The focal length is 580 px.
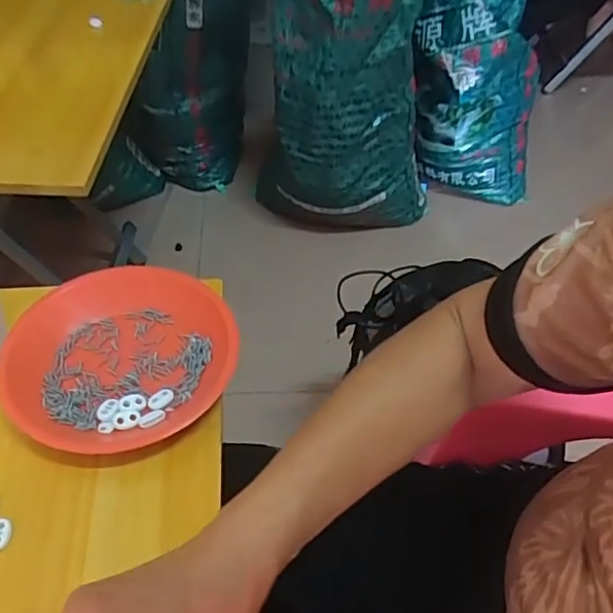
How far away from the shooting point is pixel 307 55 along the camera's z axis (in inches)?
43.45

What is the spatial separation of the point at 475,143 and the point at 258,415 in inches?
28.71

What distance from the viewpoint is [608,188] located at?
1.73 meters

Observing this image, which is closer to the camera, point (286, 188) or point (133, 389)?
point (133, 389)

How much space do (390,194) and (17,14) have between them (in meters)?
0.76

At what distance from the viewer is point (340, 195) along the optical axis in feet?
4.06

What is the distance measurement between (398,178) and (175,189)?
53.6 cm

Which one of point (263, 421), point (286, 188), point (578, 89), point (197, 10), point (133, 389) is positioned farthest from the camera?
point (578, 89)

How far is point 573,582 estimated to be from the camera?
320 millimetres

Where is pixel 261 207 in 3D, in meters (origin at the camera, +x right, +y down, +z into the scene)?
(-0.105, -0.215, 1.343)

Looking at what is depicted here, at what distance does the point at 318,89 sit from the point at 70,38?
0.45m

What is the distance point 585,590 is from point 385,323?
1.590ft

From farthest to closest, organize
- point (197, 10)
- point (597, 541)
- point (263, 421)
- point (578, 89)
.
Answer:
1. point (578, 89)
2. point (197, 10)
3. point (263, 421)
4. point (597, 541)

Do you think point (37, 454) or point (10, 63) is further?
point (10, 63)

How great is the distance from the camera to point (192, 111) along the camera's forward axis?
1.31 m

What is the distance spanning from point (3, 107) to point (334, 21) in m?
0.69

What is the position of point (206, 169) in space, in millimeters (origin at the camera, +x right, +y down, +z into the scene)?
(-238, -311, 1395)

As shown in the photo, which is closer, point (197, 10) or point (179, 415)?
point (179, 415)

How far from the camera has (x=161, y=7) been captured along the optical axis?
100.6cm

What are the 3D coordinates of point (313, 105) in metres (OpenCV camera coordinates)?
(0.008, -0.351, 1.100)

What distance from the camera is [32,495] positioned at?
0.41 meters

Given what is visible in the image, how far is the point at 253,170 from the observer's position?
1488 mm

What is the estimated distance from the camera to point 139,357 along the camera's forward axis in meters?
0.49
